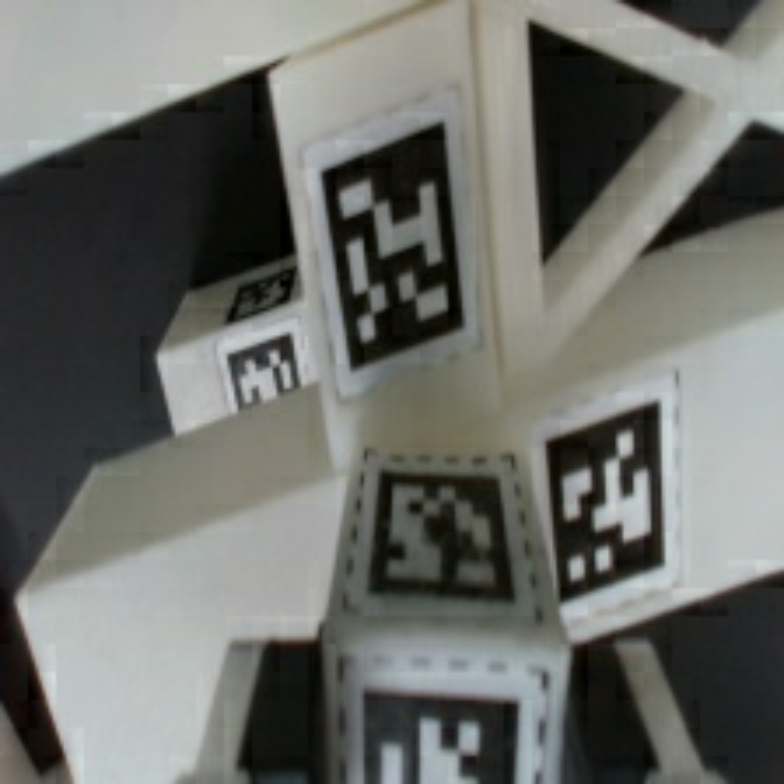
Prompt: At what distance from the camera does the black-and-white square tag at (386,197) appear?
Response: 3.5 in

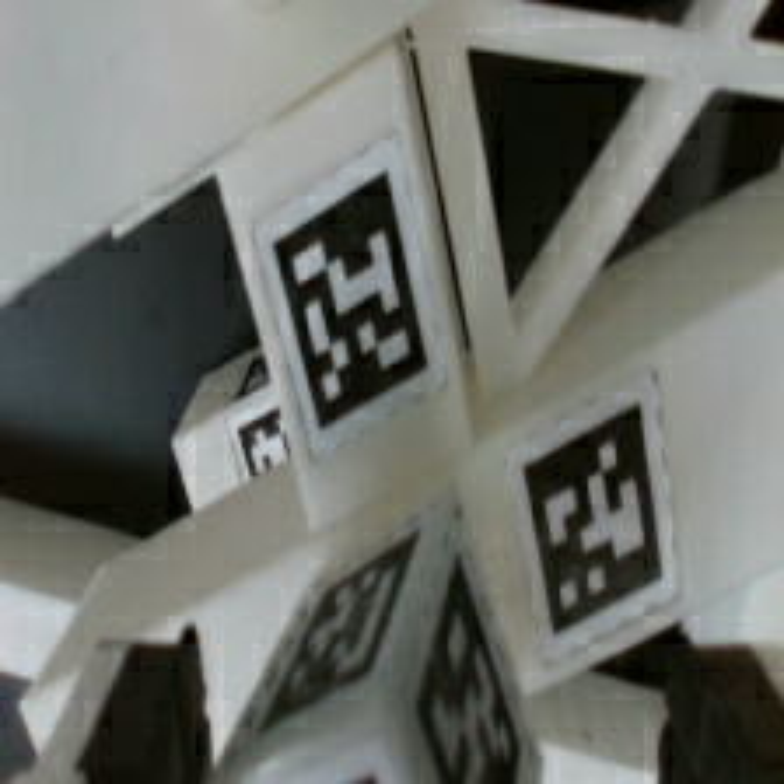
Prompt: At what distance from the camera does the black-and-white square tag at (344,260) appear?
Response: 3.6 in

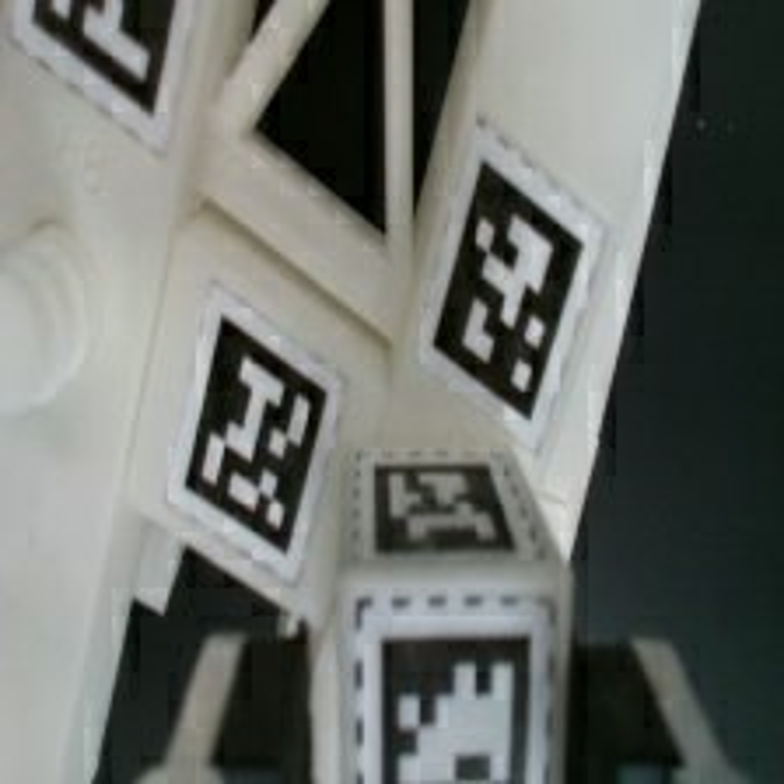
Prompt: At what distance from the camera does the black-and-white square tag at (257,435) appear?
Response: 4.0 in

